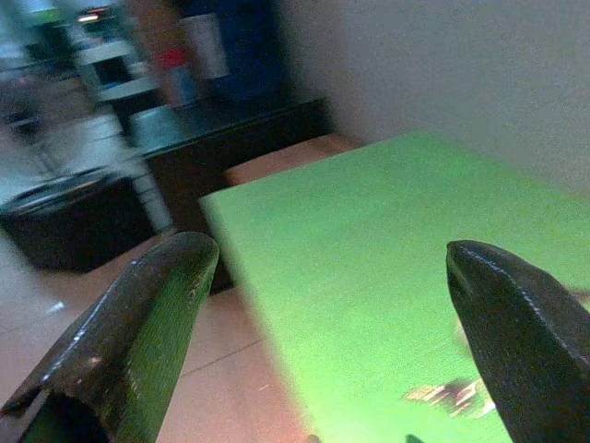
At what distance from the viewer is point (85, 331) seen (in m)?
0.062

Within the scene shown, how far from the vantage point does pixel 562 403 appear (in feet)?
0.201

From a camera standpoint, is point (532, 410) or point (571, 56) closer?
point (532, 410)

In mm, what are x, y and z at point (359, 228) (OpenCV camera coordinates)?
(86, 5, 510)

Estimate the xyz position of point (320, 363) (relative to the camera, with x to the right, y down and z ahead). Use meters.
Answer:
(0.022, 0.129, 0.347)

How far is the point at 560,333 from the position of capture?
0.062m

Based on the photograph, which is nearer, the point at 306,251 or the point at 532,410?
the point at 532,410

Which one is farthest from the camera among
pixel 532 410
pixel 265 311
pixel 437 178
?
pixel 437 178

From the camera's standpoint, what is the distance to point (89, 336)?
0.199 ft

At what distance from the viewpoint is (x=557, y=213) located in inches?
18.51

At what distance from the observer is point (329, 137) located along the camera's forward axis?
1.033 m

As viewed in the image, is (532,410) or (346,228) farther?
(346,228)

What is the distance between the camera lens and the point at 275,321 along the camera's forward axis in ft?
1.295

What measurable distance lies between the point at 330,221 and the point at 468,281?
1.469 feet

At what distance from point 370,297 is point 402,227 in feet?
0.442

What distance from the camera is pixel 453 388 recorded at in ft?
1.014

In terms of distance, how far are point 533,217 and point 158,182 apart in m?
0.804

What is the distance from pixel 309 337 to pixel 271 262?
130 millimetres

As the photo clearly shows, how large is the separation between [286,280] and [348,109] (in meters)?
0.620

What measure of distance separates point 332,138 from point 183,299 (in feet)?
3.194

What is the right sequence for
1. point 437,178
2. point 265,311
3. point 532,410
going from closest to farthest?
point 532,410 → point 265,311 → point 437,178

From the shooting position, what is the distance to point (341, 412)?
0.308 meters

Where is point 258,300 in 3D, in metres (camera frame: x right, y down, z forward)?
(-0.044, 0.086, 0.424)
